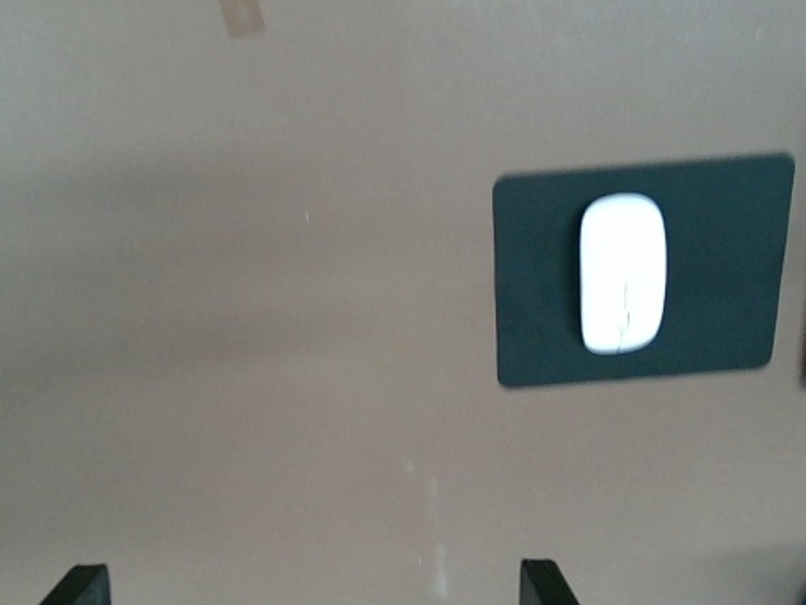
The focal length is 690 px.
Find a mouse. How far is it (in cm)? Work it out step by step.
Location: (621, 275)
Endpoints: (623, 193), (623, 352)
Span in the image = 352 - 193 = 159 px
True span ≈ 11.8 cm
Distance = focal length · true span / span in the image = 690 · 11.8 / 159 = 51.2 cm
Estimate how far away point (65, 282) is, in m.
0.50
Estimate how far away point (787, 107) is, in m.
0.46
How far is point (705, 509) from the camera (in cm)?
56.9
